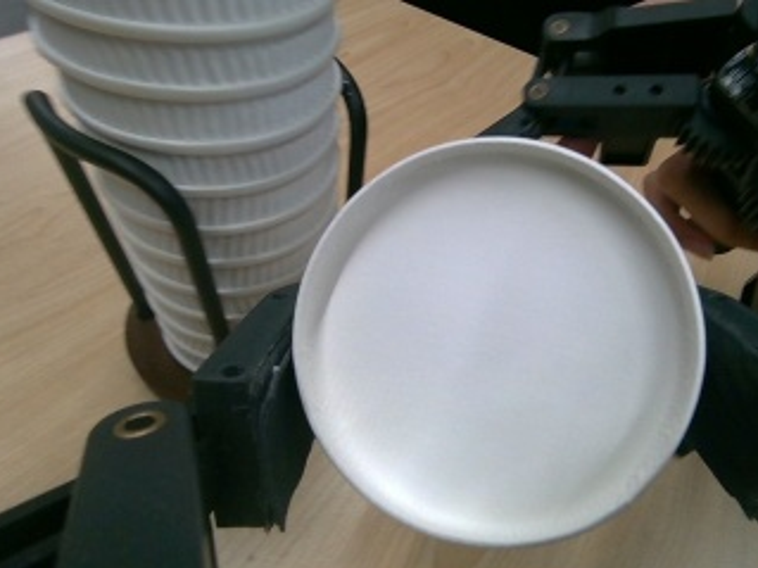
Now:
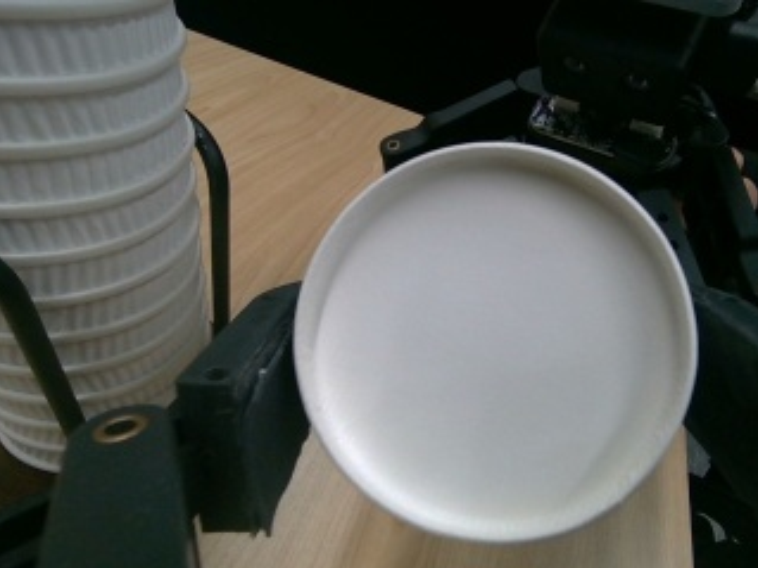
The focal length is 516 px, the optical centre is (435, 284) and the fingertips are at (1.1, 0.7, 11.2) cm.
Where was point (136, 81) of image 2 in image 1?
[295, 30]
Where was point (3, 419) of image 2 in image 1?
[170, 327]
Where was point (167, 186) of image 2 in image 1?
[314, 131]
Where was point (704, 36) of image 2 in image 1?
out of view
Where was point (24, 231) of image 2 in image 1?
[196, 167]
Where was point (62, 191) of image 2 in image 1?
[228, 132]
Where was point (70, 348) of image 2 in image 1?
[224, 273]
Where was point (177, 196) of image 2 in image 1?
[321, 140]
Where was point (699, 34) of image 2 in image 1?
out of view
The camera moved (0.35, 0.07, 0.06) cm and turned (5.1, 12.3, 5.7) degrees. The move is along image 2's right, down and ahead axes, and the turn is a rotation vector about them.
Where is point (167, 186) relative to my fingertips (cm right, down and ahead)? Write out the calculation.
Same point in image 1: (314, 131)
Lens distortion: small
Corrected for the turn = (314, 131) rotated by (-5.1, -12.3, -5.7) degrees = (180, 189)
Shift in x = 180 - 167 = 13 px
Pixels from centre = 180 - 435 = -255 px
Depth = (focal length * move right - pixels from centre * move ahead) / shift = (516 * 0.35 - (-255) * 0.06) / 13 = (180.6 - (-15.3)) / 13 = 195.9 / 13 = 15.1 cm
Right of the camera = (x - centre x) * depth / focal length = (167 - 435) * 15.1 / 516 = -7.8 cm
Down from the camera = (y - centre y) * depth / focal length = (186 - 284) * 15.1 / 516 = -2.9 cm
From the fingertips = (right, down, depth) - fingertips = (-7.8, -2.9, 15.1) - (1.1, 0.7, 11.2) = (-8.9, -3.6, 3.9) cm
Between the fingers? no
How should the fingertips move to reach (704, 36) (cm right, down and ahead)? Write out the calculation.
Same point in image 1: out of view, so can't triangulate
Depth: about 12.9 cm
Right of the camera = (x - centre x) * depth / focal length = (704 - 435) * 12.9 / 516 = 6.7 cm
Down from the camera = (y - centre y) * depth / focal length = (36 - 284) * 12.9 / 516 = -6.2 cm
From the fingertips = (right, down, depth) - fingertips = (6.7, -6.2, 12.9) - (1.1, 0.7, 11.2) = (5.6, -6.9, 1.7) cm
Between the fingers? no
